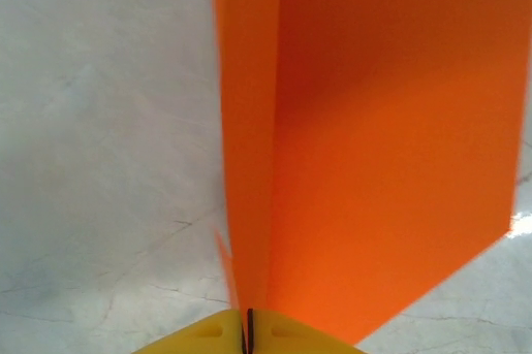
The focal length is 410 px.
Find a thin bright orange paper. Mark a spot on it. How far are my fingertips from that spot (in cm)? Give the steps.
Where the fingertips would meet: pixel (248, 332), depth ~ 9.3 cm
Thin bright orange paper: pixel (376, 46), depth ~ 12.8 cm
Forward = object depth - fingertip depth = 12.8 - 9.3 = 3.5 cm
Right of the fingertips ~ 4.1 cm
Down from the fingertips ~ -7.7 cm
Total distance = sqrt(forward**2 + right**2 + down**2) = sqrt(3.5**2 + 4.1**2 + (-7.7)**2) = 9.4 cm
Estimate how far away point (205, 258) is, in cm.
18.6
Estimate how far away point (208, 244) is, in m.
0.182
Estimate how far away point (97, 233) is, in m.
0.204
